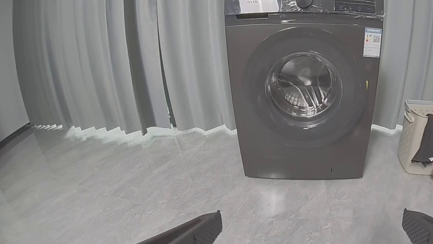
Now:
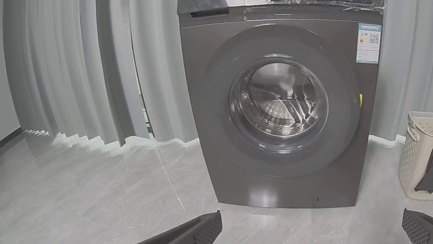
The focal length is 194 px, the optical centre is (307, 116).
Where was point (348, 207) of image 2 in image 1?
[356, 178]
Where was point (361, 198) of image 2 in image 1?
[366, 171]
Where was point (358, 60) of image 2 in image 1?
[365, 54]
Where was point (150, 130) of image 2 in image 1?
[172, 120]
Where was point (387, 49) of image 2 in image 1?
[387, 46]
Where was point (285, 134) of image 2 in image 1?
[303, 115]
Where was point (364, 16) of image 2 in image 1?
[369, 22]
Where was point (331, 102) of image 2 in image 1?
[344, 87]
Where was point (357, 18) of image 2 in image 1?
[364, 23]
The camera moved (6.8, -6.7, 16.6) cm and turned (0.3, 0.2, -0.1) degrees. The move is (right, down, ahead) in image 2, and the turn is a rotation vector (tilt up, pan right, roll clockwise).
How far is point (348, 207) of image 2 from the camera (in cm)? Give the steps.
Same point in image 1: (356, 178)
Lens distortion: too large to triangulate
Depth by eye: about 77.4 cm
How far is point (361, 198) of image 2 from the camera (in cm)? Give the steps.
Same point in image 1: (366, 171)
Lens distortion: too large to triangulate
Depth by eye: about 82.2 cm
